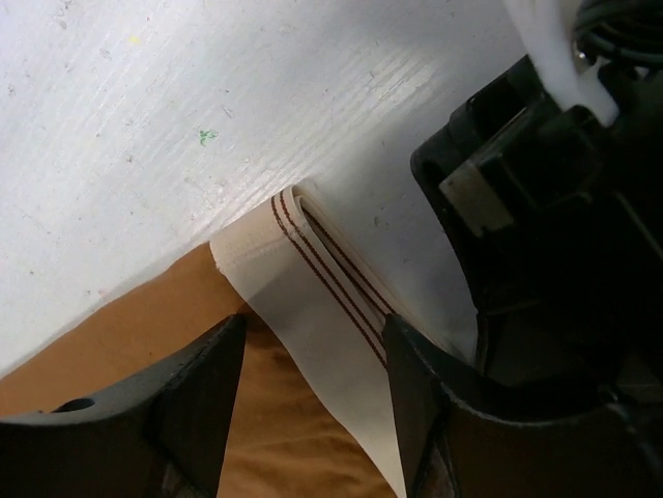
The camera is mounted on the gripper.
Query: What's the distance from my viewpoint to the point at <134, 224>, in centimeters? Return JSON.
Result: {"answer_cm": 16.2}
Query: Tell me how far into the scene the point at <82, 212> sits, measured from the camera. Answer in centimeters. Return JSON.
Result: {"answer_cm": 16.4}
Query: How far into the scene is the point at <510, 94>, counting from the camera, in centimeters? Return JSON.
Result: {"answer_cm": 6.7}
